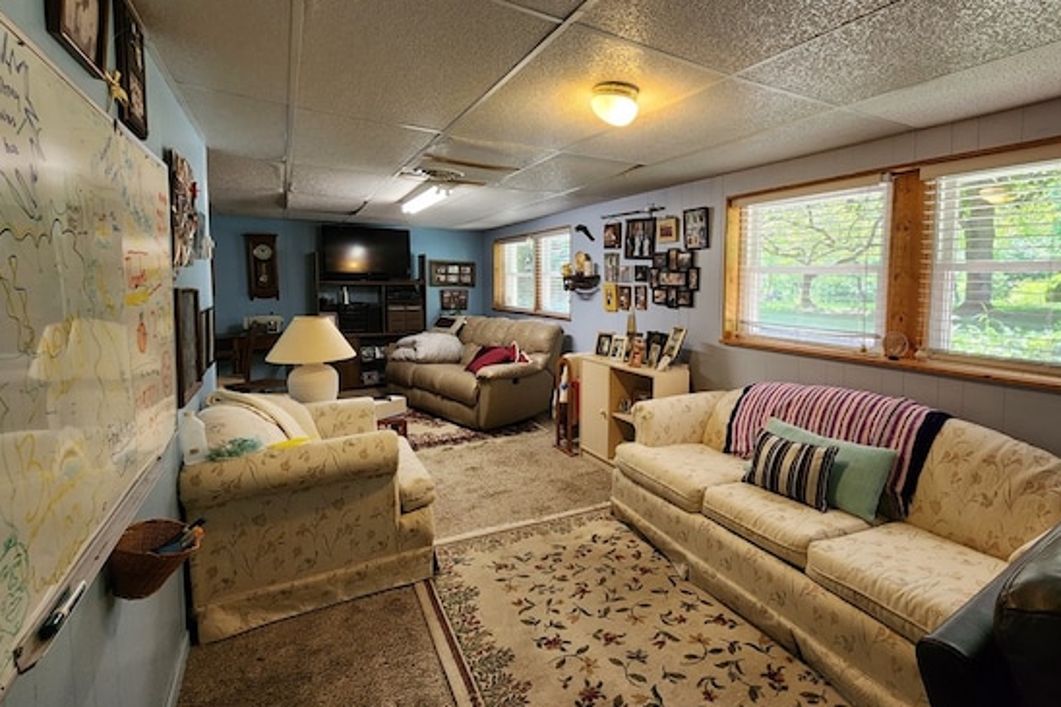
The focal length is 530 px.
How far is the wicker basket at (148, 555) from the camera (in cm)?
120.9
